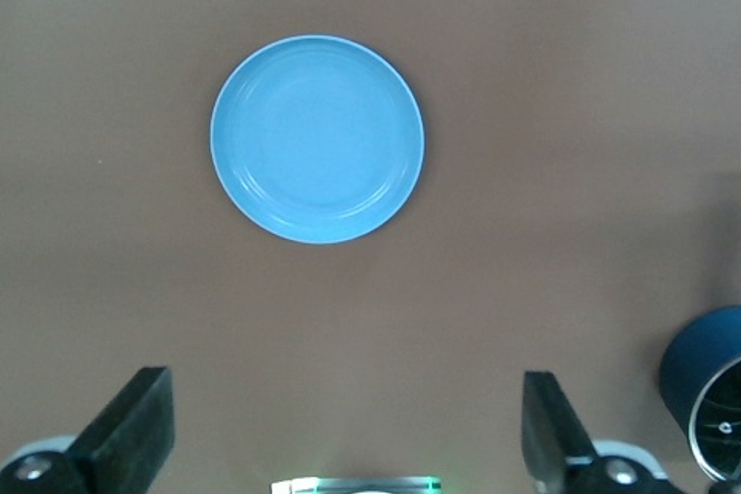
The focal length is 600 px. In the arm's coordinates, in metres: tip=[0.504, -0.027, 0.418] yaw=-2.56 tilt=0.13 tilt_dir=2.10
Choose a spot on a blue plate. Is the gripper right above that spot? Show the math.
Blue plate: pixel (317, 139)
Going straight down, the gripper lands at: (379, 127)
Gap right in the picture ≈ -0.060 m
Gap up in the picture ≈ -0.011 m
Picture right, in the arm's axes = (cos(yaw), sin(yaw)) = (cos(-2.56), sin(-2.56)) = (-0.836, -0.549)
Picture up, in the arm's axes = (-sin(yaw), cos(yaw)) = (0.549, -0.836)
Move = gap right × picture right + gap up × picture up = -0.060 × (-0.836, -0.549) + (-0.011) × (0.549, -0.836) = (0.044, 0.042) m
Goal = tip + move = (0.504, -0.027) + (0.044, 0.042) = (0.548, 0.015) m
Length of the move = √(0.044² + 0.042²) = 0.061 m
Lined up (within 0.02 m)? 0.061 ≥ 0.02, so no
